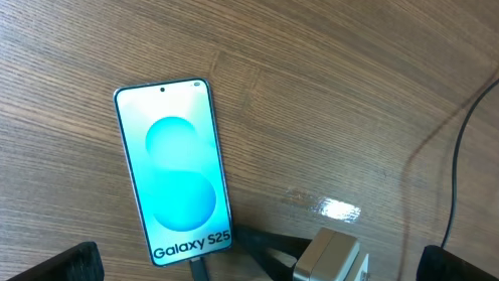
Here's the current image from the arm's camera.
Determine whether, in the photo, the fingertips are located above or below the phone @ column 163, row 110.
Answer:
below
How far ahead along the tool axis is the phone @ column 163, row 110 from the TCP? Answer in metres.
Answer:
0.162 m
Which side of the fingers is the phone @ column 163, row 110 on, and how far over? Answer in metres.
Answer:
0.077 m to the left
